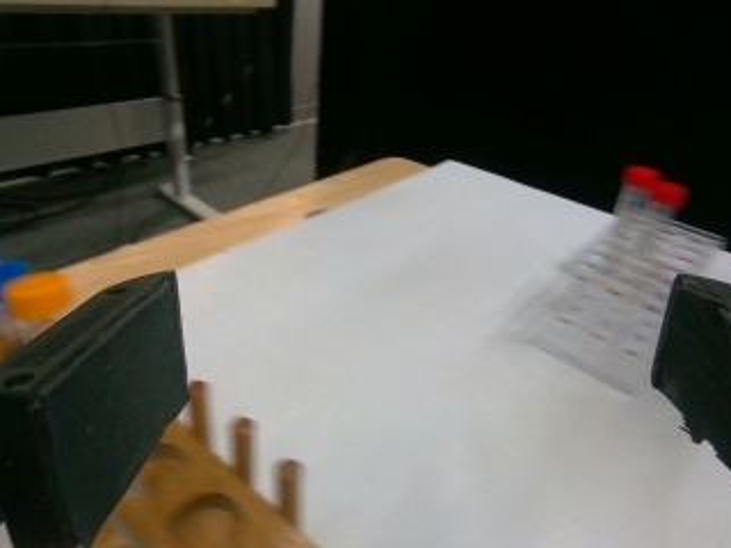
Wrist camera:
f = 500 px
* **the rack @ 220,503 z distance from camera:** 16.4cm
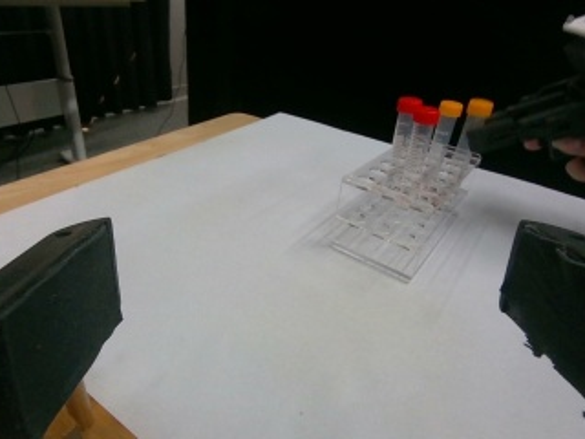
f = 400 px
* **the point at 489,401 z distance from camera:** 25.2cm
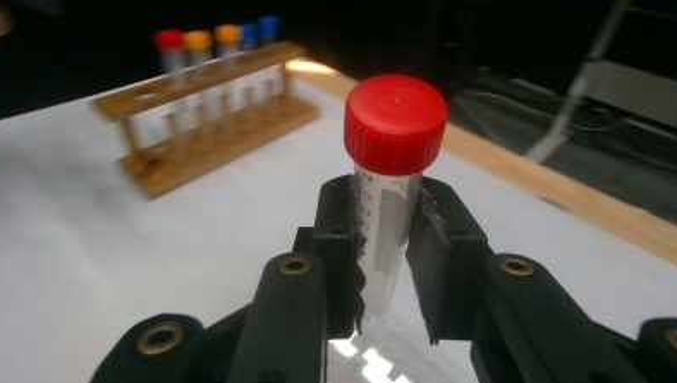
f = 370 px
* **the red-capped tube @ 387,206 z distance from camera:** 7.9cm
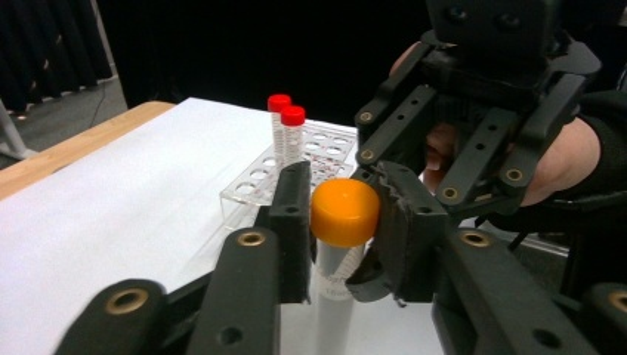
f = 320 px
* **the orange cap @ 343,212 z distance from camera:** 8.6cm
